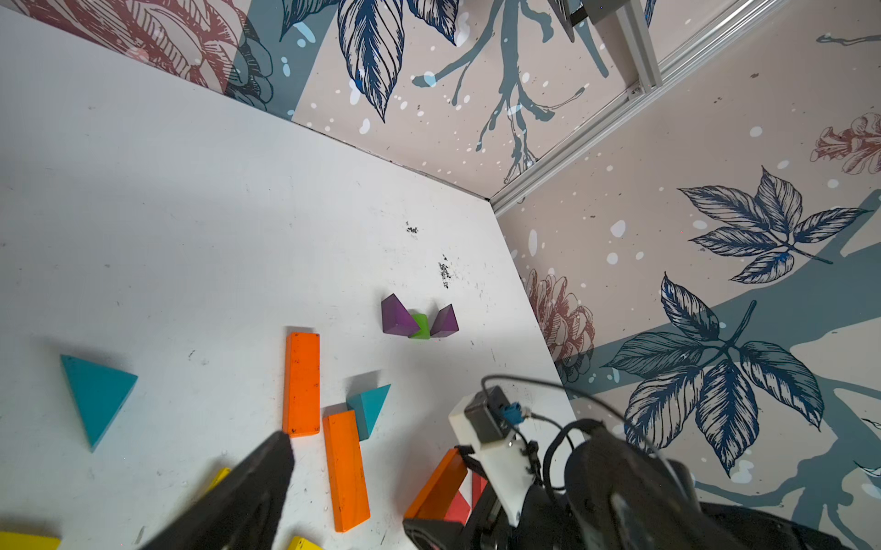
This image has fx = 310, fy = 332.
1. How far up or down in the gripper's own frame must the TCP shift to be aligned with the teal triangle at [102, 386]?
2.4 inches down
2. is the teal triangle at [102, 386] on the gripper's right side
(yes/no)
no
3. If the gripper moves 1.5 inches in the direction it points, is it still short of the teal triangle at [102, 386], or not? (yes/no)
yes
